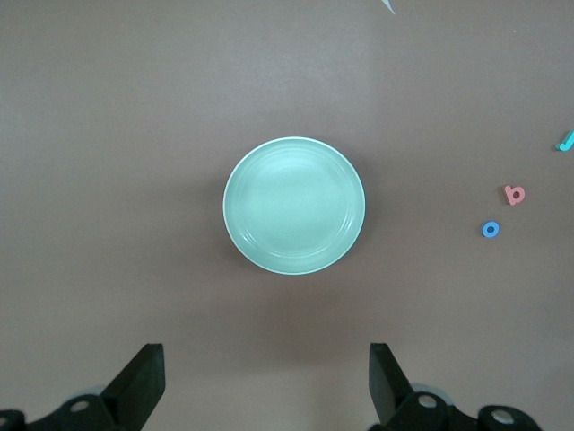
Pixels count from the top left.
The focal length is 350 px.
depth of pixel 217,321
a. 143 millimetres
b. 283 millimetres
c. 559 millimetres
c
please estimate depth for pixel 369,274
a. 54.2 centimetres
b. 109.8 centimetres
a
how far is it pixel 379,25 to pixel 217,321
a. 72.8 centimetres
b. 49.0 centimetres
b
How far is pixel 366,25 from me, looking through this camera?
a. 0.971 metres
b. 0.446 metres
b
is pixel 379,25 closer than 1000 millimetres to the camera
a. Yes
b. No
a
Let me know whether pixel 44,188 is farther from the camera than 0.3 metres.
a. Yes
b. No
a
